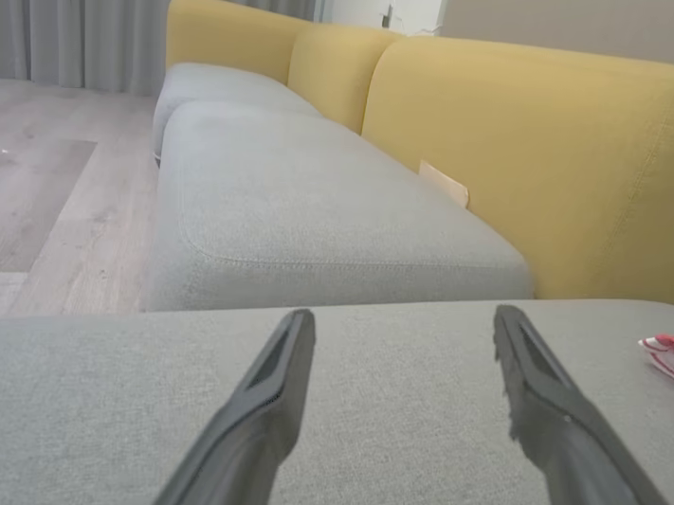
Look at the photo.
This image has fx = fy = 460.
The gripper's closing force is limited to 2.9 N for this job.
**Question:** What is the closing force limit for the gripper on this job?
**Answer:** The gripper's closing force is limited to 2.9 N.

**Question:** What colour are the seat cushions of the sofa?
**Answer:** The seat cushions are grey.

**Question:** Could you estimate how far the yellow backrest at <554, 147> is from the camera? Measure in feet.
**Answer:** 2.5 feet

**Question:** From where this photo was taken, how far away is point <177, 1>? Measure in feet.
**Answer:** 8.6 feet

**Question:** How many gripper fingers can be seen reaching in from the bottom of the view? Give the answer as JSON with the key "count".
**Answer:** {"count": 2}

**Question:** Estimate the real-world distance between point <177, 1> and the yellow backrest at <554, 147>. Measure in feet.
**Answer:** 8.2 feet

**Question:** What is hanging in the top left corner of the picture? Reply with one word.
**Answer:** Curtain

